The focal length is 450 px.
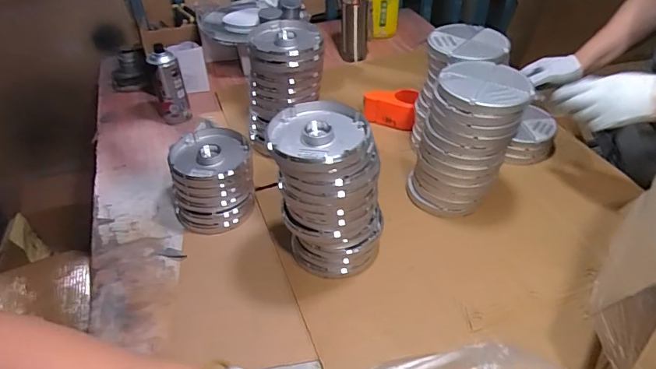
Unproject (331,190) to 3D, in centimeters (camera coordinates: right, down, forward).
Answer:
(0.4, 0.7, 57.6)

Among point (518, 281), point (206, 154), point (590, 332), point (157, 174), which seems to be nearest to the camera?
point (590, 332)

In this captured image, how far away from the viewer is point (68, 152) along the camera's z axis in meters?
1.309

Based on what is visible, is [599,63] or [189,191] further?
[599,63]

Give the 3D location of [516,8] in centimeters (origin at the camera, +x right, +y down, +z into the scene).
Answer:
(65.8, -61.7, 157.8)

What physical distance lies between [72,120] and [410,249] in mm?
1051

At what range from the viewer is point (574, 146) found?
890mm

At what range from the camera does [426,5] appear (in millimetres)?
1485

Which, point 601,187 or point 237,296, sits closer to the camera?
point 237,296

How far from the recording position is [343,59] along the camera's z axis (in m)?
1.173

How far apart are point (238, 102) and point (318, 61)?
0.317 meters

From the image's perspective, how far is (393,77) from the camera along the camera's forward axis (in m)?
1.121

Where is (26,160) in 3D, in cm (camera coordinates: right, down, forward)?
(-85.5, -6.7, 127.8)

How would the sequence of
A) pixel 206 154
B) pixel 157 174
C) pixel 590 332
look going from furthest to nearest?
pixel 157 174 → pixel 206 154 → pixel 590 332

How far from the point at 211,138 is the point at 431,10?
3.373 feet

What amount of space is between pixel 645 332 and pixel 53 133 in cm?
140.2

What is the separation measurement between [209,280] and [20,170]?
917 mm

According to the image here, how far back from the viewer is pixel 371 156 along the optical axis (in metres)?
0.602

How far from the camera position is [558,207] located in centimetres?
76.4

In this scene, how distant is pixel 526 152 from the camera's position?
84.8cm

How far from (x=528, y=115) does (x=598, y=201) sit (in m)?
0.208

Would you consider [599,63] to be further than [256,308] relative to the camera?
Yes

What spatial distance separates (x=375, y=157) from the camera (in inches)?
24.19
